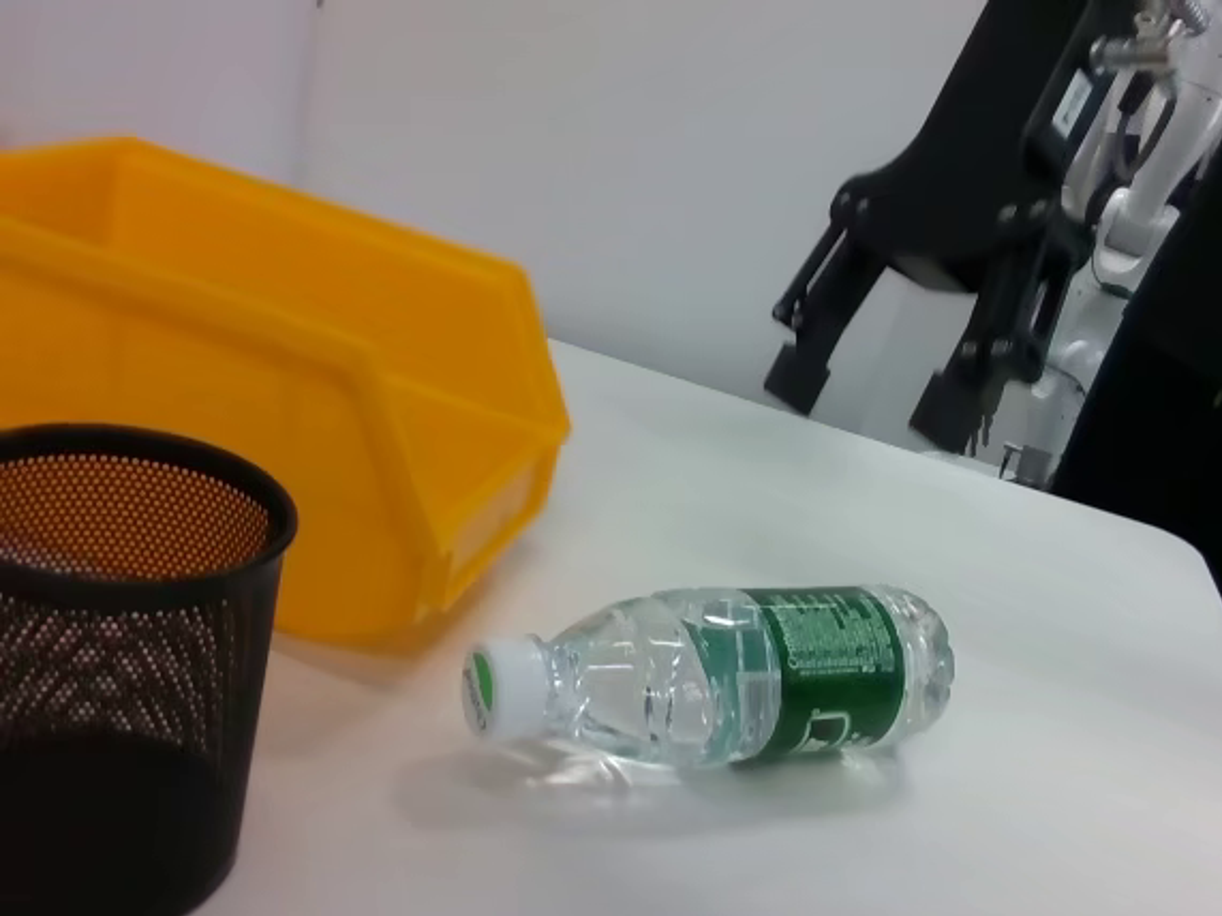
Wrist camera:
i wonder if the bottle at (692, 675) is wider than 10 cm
no
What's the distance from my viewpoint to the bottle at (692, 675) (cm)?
It's 42.0 cm away.
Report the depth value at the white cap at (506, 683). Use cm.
Around 39.7 cm.
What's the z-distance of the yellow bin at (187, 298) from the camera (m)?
0.409 m from the camera.
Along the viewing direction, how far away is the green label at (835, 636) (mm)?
I'd say 446 mm.
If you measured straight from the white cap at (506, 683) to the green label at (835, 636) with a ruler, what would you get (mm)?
They're about 118 mm apart.
